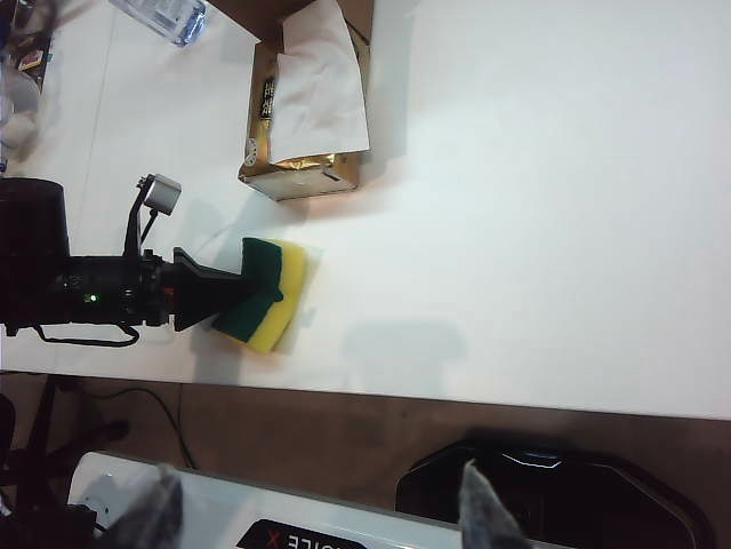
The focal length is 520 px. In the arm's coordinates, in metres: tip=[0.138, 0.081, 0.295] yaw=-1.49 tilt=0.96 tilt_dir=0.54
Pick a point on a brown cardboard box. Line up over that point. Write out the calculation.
Brown cardboard box: at (323, 174)
Spot straight below the gripper: (681, 432)
Error right in the image ≈ -0.189 m
Error up in the image ≈ 0.205 m
Image right, in the arm's axes = (cos(yaw), sin(yaw)) = (cos(-1.49), sin(-1.49)) = (0.081, -0.997)
Image up, in the arm's axes = (-sin(yaw), cos(yaw)) = (0.997, 0.081)
Move = error right * image right + error up * image up = -0.189 * (0.081, -0.997) + 0.205 * (0.997, 0.081) = (0.189, 0.205) m
New position = tip + move = (0.138, 0.081) + (0.189, 0.205) = (0.327, 0.286) m
Distance to move = sqrt(0.189^2 + 0.205^2) = 0.279 m
Lined up before moving (within 0.02 m)? 0.279 >= 0.02, so no
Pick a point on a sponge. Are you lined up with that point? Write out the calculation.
Sponge: at (257, 320)
Spot straight below the gripper: (681, 432)
Error right in the image ≈ -0.277 m
Error up in the image ≈ 0.093 m
Image right, in the arm's axes = (cos(yaw), sin(yaw)) = (cos(-1.49), sin(-1.49)) = (0.081, -0.997)
Image up, in the arm's axes = (-sin(yaw), cos(yaw)) = (0.997, 0.081)
Move = error right * image right + error up * image up = -0.277 * (0.081, -0.997) + 0.093 * (0.997, 0.081) = (0.070, 0.284) m
New position = tip + move = (0.138, 0.081) + (0.070, 0.284) = (0.208, 0.365) m
Distance to move = sqrt(0.070^2 + 0.284^2) = 0.292 m
Lined up (within 0.02 m)? 0.292 >= 0.02, so no
